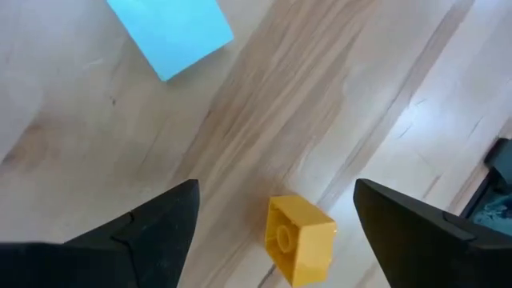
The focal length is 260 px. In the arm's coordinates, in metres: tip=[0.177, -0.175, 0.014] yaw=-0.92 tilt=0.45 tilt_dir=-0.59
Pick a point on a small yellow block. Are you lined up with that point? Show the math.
Small yellow block: pixel (300, 239)
Where the gripper would land: (250, 170)
Offset right in the image ≈ 0.008 m
Offset up in the image ≈ -0.024 m
Image right, in the arm's axes = (cos(yaw), sin(yaw)) = (cos(-0.92), sin(-0.92)) = (0.606, -0.796)
Image up, in the arm's axes = (-sin(yaw), cos(yaw)) = (0.796, 0.606)
Move = offset right * image right + offset up * image up = 0.008 * (0.606, -0.796) + (-0.024) * (0.796, 0.606) = (-0.014, -0.021) m
Target = tip + move = (0.177, -0.175) + (-0.014, -0.021) = (0.163, -0.196) m
Distance to move = sqrt((-0.014)^2 + (-0.021)^2) = 0.025 m
Lined up (within 0.02 m)? 0.025 >= 0.02, so no
